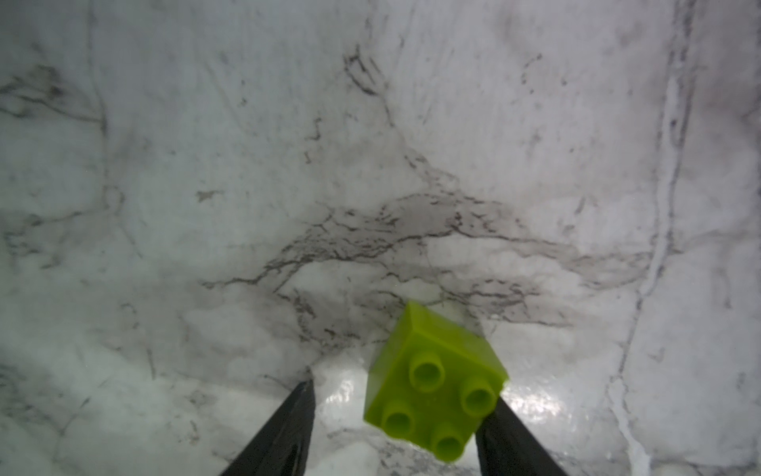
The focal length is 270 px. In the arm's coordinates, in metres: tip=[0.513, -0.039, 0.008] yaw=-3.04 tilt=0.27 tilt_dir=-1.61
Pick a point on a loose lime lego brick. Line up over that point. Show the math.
Loose lime lego brick: pixel (433, 379)
Spot straight below the gripper: (389, 393)
Gap right in the picture ≈ 0.010 m
Gap up in the picture ≈ 0.023 m
Picture right, in the arm's axes = (cos(yaw), sin(yaw)) = (cos(-3.04), sin(-3.04)) = (-0.995, -0.101)
Picture up, in the arm's axes = (-sin(yaw), cos(yaw)) = (0.101, -0.995)
Move = gap right * picture right + gap up * picture up = 0.010 * (-0.995, -0.101) + 0.023 * (0.101, -0.995) = (-0.008, -0.024) m
New position = tip + move = (0.513, -0.039) + (-0.008, -0.024) = (0.505, -0.063) m
Length of the move = sqrt((-0.008)^2 + (-0.024)^2) = 0.025 m
Lined up already (within 0.02 m)? 0.025 >= 0.02, so no
